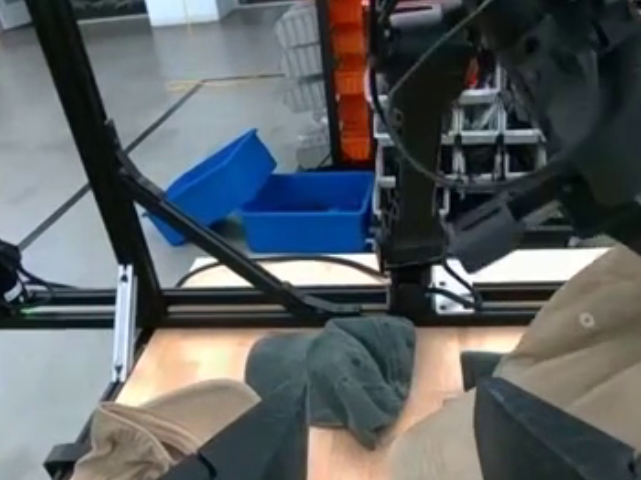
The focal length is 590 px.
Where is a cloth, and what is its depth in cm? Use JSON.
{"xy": [339, 369], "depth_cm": 63.7}
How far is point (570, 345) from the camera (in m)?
0.320
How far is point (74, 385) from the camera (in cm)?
196.1
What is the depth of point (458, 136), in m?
2.210
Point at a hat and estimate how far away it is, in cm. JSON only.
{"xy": [143, 436], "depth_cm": 59.0}
